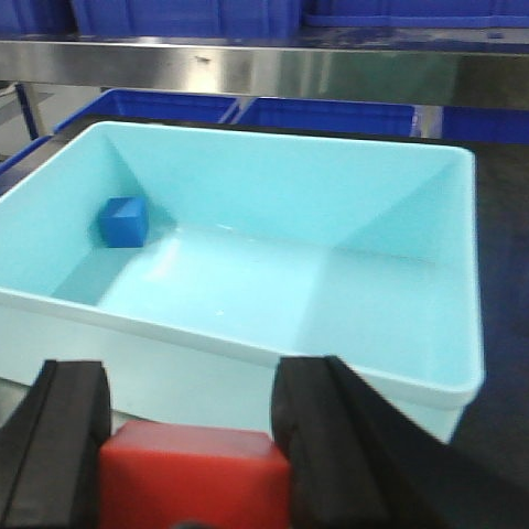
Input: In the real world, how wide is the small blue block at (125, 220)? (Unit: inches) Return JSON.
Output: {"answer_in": 1.9}
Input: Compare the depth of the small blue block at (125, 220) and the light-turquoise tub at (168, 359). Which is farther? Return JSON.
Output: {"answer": "small blue block"}
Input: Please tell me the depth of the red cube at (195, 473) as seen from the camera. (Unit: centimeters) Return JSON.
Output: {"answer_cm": 9.5}
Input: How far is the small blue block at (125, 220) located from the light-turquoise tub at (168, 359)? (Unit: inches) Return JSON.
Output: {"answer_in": 8.4}
